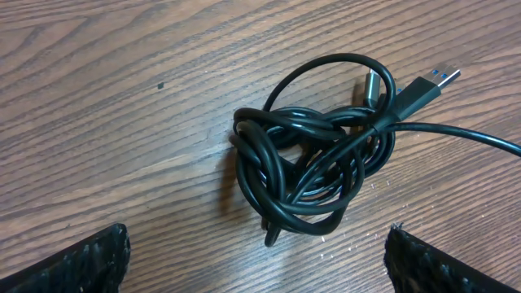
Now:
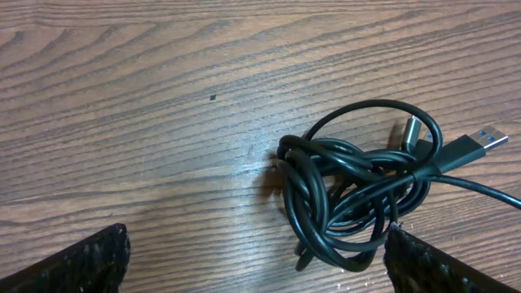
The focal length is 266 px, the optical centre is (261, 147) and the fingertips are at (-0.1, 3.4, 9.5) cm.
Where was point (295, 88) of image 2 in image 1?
[246, 62]
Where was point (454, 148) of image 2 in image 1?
[410, 92]
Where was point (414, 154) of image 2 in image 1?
[375, 107]
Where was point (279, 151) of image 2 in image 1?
[234, 127]
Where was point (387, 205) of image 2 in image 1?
[355, 166]
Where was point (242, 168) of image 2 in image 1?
[203, 153]
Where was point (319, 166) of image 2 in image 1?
[280, 136]
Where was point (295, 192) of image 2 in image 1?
[247, 165]
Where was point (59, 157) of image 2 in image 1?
[0, 175]
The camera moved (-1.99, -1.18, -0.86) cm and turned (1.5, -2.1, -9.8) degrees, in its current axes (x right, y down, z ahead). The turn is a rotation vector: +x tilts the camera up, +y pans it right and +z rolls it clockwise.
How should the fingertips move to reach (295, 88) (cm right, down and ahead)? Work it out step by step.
Same point in image 1: (246, 62)
Lens distortion: small
Without the rotation = (246, 62) rotated by (-1.5, 2.1, 9.8) degrees = (270, 69)
Shift in x = 270 - 295 = -25 px
Pixels from centre = 270 - 261 = 9 px
Depth = (focal length · move right - pixels from centre · move ahead) / shift = (266 · (-1.99) - 9 · (-0.86)) / (-25) = (-529.34 - (-7.74)) / (-25) = -521.6 / (-25) = 20.9 cm
Right of the camera = (x - centre x) · depth / focal length = (295 - 261) · 20.9 / 266 = 2.7 cm
Down from the camera = (y - centre y) · depth / focal length = (88 - 147) · 20.9 / 266 = -4.6 cm
From the fingertips = (right, down, depth) - fingertips = (2.7, -4.6, 20.9) - (-0.1, 3.4, 9.5) = (2.8, -8.0, 11.4) cm
Between the fingers? no
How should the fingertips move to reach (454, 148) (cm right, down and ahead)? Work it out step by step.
Same point in image 1: (410, 92)
Lens distortion: small
Without the rotation = (410, 92) rotated by (-1.5, 2.1, 9.8) degrees = (429, 125)
Shift in x = 429 - 454 = -25 px
Pixels from centre = 429 - 261 = 168 px
Depth = (focal length · move right - pixels from centre · move ahead) / shift = (266 · (-1.99) - 168 · (-0.86)) / (-25) = (-529.34 - (-144.48)) / (-25) = -384.86 / (-25) = 15.4 cm
Right of the camera ≈ 11.4 cm
Down from the camera ≈ 0.1 cm
From the fingertips = (right, down, depth) - fingertips = (11.4, 0.1, 15.4) - (-0.1, 3.4, 9.5) = (11.5, -3.3, 5.9) cm
Between the fingers? no
